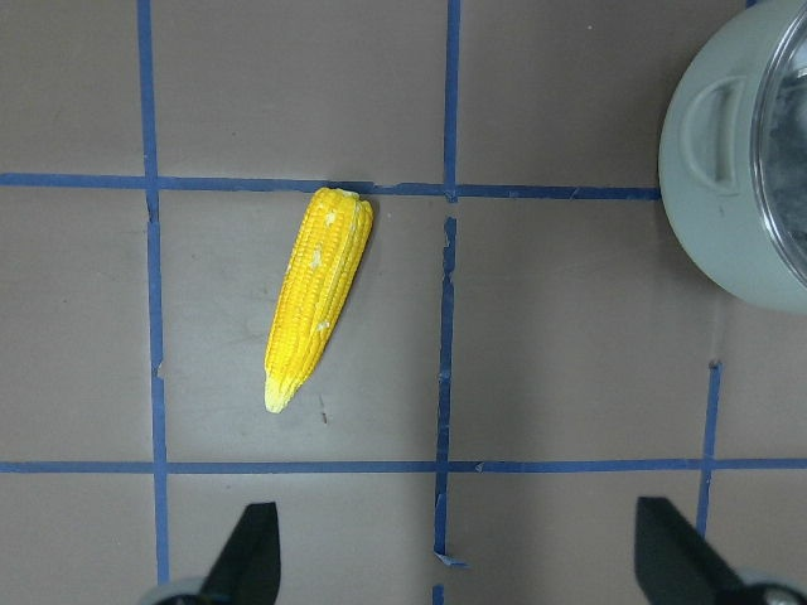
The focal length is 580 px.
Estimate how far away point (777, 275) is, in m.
0.397
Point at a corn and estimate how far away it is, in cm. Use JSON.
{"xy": [334, 230], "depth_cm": 44.0}
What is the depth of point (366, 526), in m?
0.516
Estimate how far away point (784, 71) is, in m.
0.357
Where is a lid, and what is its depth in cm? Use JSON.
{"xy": [779, 112], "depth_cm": 36.2}
